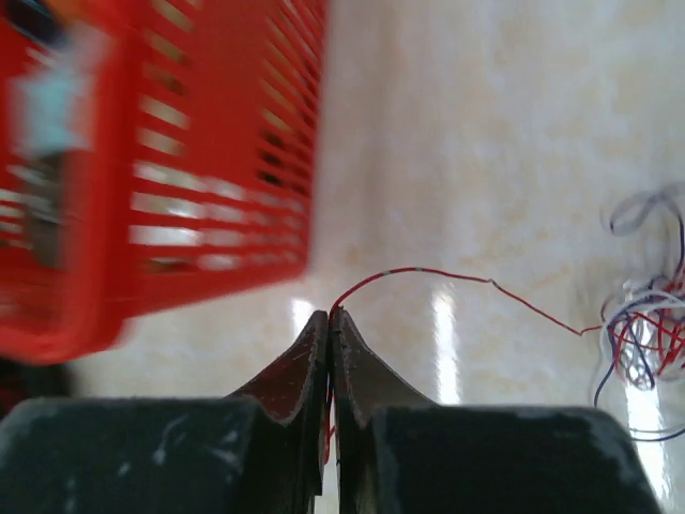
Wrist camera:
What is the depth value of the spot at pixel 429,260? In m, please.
It's about 0.337 metres away.
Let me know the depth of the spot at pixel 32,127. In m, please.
It's roughly 0.343 metres from the lens.
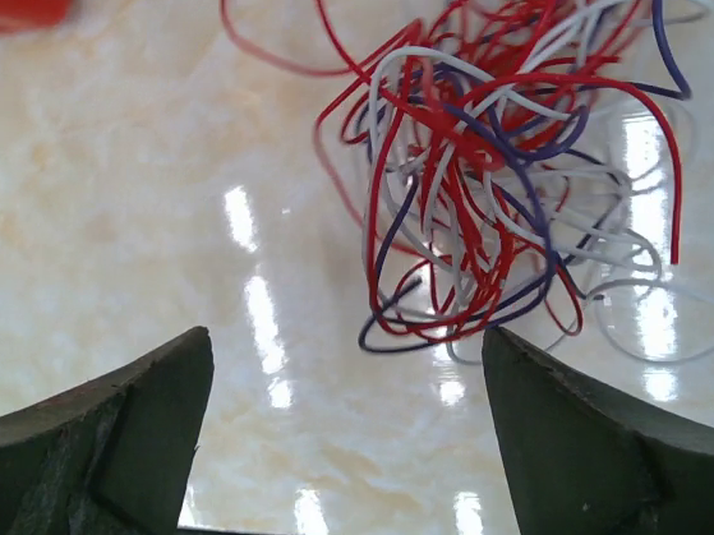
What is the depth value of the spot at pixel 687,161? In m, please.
It's about 0.166 metres away.
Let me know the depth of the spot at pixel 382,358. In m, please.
It's roughly 0.216 metres from the lens.
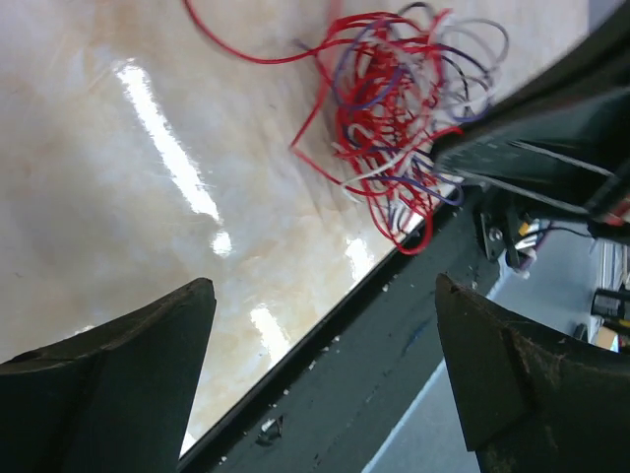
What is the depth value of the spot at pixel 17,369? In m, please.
It's about 0.061 metres away.
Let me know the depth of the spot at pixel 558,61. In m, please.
It's roughly 0.170 metres from the lens.
